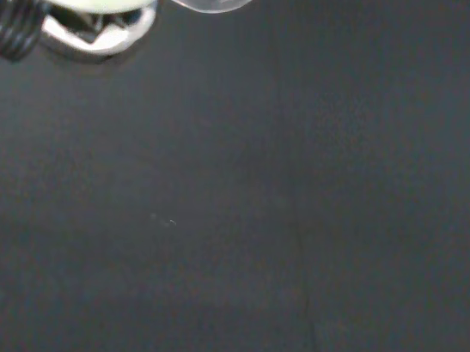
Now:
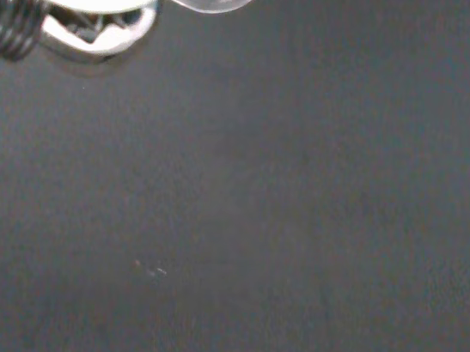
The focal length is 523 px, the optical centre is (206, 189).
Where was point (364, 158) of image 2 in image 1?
[335, 134]
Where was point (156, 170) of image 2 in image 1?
[168, 139]
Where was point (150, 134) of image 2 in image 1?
[162, 111]
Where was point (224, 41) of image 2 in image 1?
[220, 39]
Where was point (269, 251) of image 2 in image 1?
[259, 203]
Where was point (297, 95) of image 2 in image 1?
[281, 83]
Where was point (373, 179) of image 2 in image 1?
[342, 150]
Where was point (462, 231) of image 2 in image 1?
[413, 191]
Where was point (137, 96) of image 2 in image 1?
[150, 82]
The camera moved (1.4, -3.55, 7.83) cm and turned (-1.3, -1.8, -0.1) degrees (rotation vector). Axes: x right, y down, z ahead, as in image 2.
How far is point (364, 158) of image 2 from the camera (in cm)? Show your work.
Match in image 1: (335, 134)
Lens distortion: small
Corrected for the turn = (335, 134) rotated by (1.3, 1.8, 0.1) degrees = (353, 122)
Disparity in y = 122 - 158 = -36 px
Pixels from centre = 122 - 189 = -67 px
Depth = (focal length · move down - pixels from centre · move ahead) / disparity = (523 · (-3.55) - (-67) · 7.83) / (-36) = (-1856.65 - (-524.61)) / (-36) = -1332.04 / (-36) = 37.0 cm
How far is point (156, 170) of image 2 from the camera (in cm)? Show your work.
Match in image 1: (168, 139)
Lens distortion: small
Corrected for the turn = (168, 139) rotated by (1.3, 1.8, 0.1) degrees = (185, 127)
Disparity in y = 127 - 170 = -43 px
Pixels from centre = 127 - 189 = -62 px
Depth = (focal length · move down - pixels from centre · move ahead) / disparity = (523 · (-3.55) - (-62) · 7.83) / (-43) = (-1856.65 - (-485.46)) / (-43) = -1371.19 / (-43) = 31.9 cm
